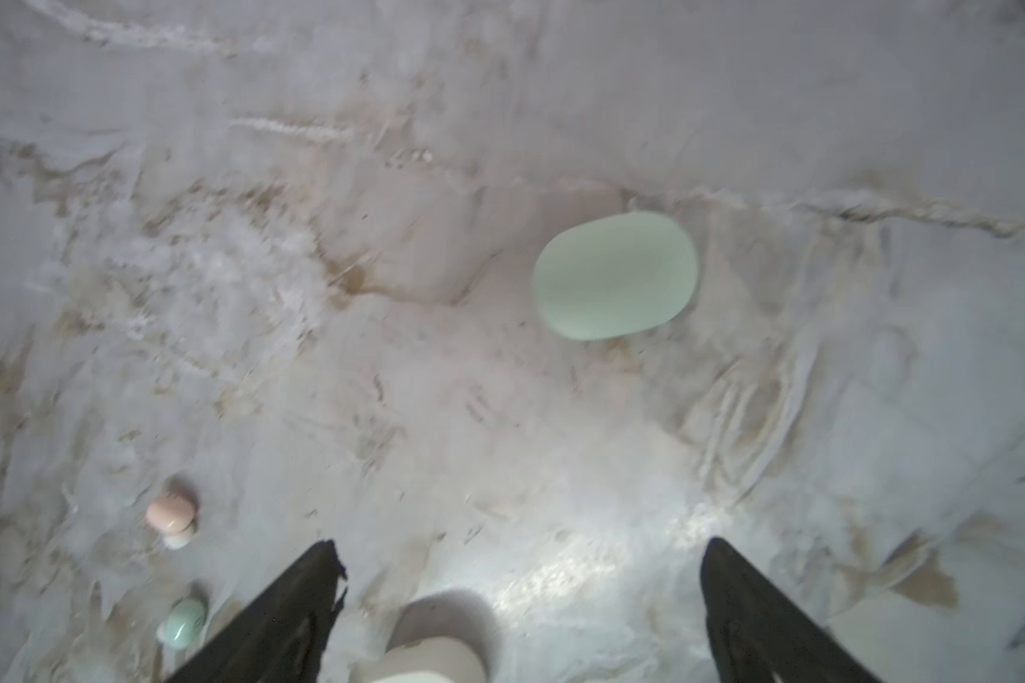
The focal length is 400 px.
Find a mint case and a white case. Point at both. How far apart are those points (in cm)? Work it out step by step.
Mint case: pixel (616, 276), depth ≈ 14.6 cm
White case: pixel (433, 667), depth ≈ 16.9 cm
Offset across the image ≈ 16.7 cm
Depth offset = 16.9 − 14.6 = 2.3 cm
Total distance = √(offset across the image² + depth offset²) = √(16.7² + 2.3²) = 16.9 cm
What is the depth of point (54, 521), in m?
0.234
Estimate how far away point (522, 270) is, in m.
0.176
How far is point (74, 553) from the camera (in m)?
0.232
